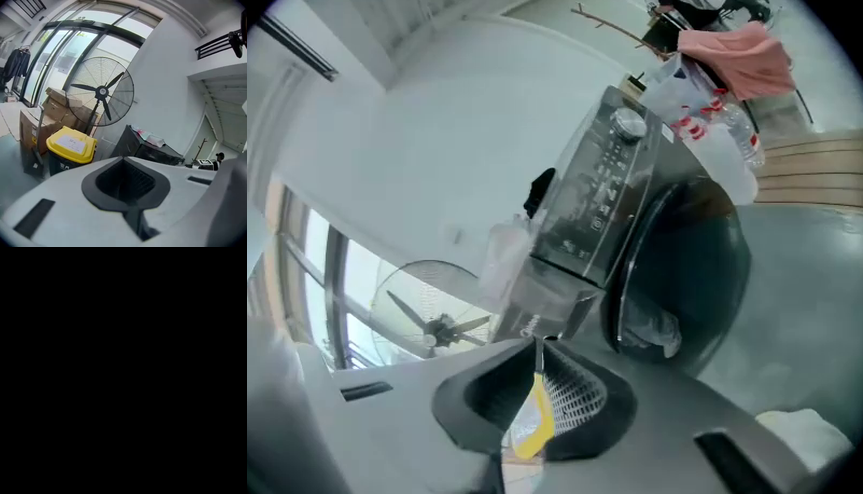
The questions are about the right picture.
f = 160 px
**Question:** Is the gap between the camera and pixel column 457, row 298 smaller than 20 inches? (Y/N)
**Answer:** N

**Question:** Estimate the distance between the camera and pixel column 471, row 182.
**Answer:** Its depth is about 35.1 inches.

**Question:** Between pixel column 517, row 291 and pixel column 451, row 261, which is nearer the lens?
**Answer:** Pixel column 517, row 291, it seems.

**Question:** Find the real distance, not the image one, between pixel column 517, row 291 and pixel column 457, row 298.
**Answer:** Roughly 27.3 inches.

**Question:** Tell me the distance between pixel column 513, row 196 and pixel column 583, row 209.
**Answer:** Close to 32.4 inches.

**Question:** nearer the camera? pixel column 476, row 155 or pixel column 583, row 209
**Answer:** Pixel column 583, row 209 sits closer.

